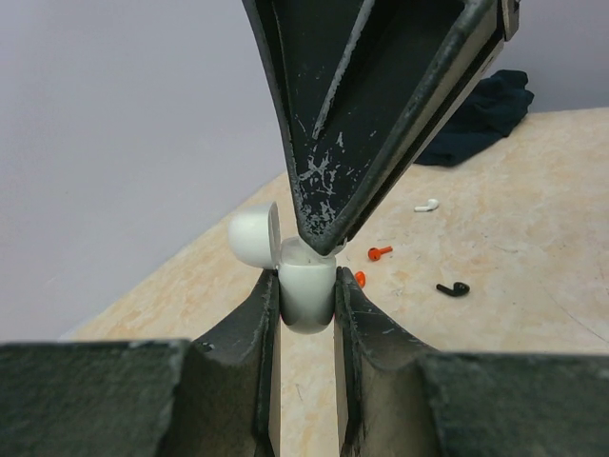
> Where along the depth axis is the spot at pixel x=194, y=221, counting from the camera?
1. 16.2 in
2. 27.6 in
2
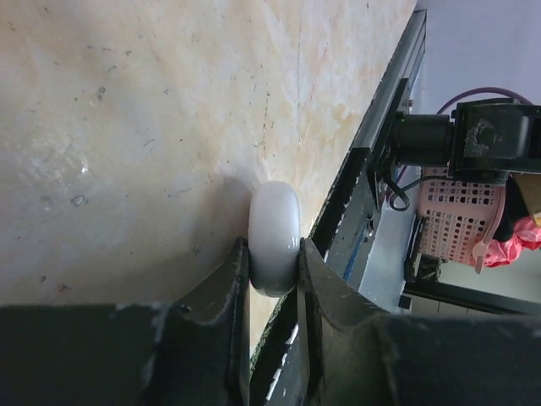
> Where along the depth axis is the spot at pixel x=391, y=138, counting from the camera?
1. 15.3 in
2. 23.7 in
1
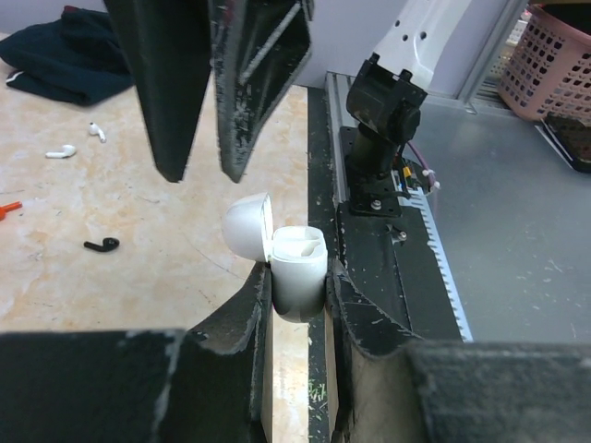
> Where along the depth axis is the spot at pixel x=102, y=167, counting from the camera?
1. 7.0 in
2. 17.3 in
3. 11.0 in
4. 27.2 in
2
